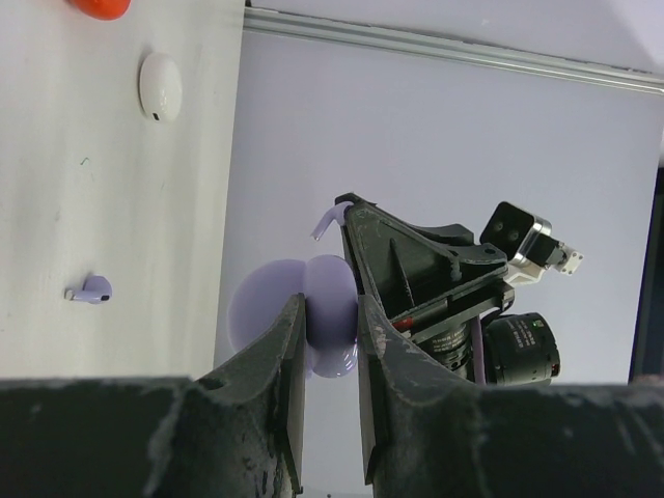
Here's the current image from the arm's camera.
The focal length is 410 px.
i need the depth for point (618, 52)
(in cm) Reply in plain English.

About 78.7 cm.

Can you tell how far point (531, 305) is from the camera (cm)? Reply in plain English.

Its depth is about 85.1 cm.

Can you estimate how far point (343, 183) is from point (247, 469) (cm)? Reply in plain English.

Somewhere around 76.3 cm.

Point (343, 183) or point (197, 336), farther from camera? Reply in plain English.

Point (343, 183), I'd say.

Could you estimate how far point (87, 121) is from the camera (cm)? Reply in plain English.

About 21.5 cm from the camera.

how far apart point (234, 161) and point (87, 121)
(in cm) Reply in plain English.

About 57.0 cm.

